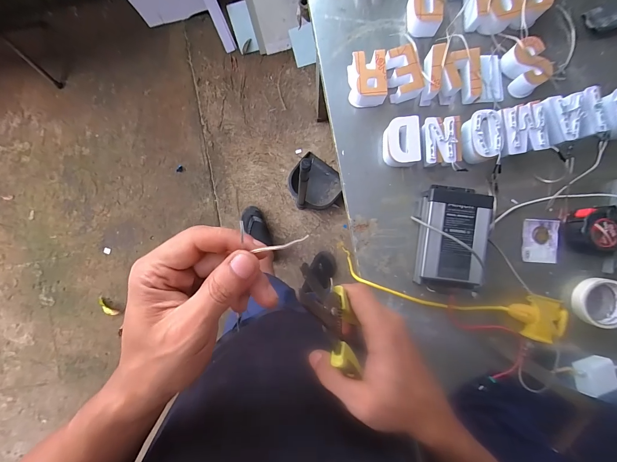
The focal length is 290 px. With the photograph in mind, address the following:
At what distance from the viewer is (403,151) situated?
0.544m

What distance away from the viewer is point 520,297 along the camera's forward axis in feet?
1.817

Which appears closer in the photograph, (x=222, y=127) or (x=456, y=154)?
(x=456, y=154)

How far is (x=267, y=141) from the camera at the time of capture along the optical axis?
4.542 feet

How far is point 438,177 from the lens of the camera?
1.999 ft

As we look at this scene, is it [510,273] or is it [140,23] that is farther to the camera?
[140,23]

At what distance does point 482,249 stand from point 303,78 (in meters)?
1.196

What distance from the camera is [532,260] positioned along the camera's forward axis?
576 millimetres

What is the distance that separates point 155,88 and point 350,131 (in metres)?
1.253

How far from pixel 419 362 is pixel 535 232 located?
493 millimetres

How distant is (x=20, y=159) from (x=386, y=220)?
5.961ft

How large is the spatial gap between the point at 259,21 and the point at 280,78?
0.821 feet

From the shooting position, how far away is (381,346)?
0.779 ft

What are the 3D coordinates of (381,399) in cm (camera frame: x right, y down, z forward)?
(5.6, 12.9, 22.3)

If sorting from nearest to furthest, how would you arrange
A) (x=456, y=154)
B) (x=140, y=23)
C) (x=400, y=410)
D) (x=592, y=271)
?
(x=400, y=410)
(x=456, y=154)
(x=592, y=271)
(x=140, y=23)

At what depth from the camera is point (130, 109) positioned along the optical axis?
1420mm

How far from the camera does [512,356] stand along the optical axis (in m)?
0.561

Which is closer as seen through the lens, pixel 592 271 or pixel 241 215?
pixel 592 271

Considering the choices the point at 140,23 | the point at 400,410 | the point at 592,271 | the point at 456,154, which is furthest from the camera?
the point at 140,23

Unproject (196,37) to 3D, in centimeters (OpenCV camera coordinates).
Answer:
(-52.3, -90.8, 136.7)

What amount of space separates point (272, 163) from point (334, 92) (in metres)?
0.821

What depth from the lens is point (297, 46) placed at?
4.441 feet

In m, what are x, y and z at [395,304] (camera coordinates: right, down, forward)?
(0.172, 0.144, 0.575)
